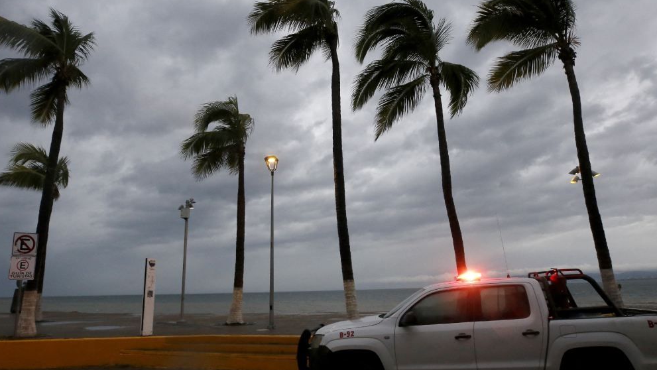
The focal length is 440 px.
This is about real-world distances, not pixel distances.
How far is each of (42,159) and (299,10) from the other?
17336 millimetres

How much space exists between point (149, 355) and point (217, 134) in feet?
38.3

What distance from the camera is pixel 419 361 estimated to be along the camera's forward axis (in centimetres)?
562

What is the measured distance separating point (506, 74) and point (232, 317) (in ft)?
44.5

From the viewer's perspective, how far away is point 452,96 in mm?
16169

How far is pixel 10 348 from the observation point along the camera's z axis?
9.58 metres

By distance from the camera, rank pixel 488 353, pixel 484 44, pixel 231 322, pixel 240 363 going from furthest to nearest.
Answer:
pixel 231 322
pixel 484 44
pixel 240 363
pixel 488 353

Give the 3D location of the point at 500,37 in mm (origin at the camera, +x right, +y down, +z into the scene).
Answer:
(5509, -4712, 14088)

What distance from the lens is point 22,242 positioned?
11466mm

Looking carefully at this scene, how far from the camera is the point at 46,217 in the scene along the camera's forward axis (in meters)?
14.6

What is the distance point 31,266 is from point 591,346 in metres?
12.7

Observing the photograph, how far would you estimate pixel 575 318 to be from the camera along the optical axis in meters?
5.37

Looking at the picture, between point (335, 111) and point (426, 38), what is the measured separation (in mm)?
3902

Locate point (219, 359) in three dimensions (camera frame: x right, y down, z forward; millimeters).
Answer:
(-2357, 3790, 9389)

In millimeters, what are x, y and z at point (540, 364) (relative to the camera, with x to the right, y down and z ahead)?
(2519, 2132, 5205)

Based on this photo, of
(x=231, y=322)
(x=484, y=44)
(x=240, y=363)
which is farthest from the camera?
(x=231, y=322)

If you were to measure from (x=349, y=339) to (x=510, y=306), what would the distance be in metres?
2.14

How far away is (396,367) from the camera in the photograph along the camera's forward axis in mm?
5719

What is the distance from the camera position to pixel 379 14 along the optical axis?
49.0 ft

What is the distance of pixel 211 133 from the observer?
19.7 meters

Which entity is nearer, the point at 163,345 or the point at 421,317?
the point at 421,317

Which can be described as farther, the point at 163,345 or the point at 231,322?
the point at 231,322

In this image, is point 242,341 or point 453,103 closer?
point 242,341
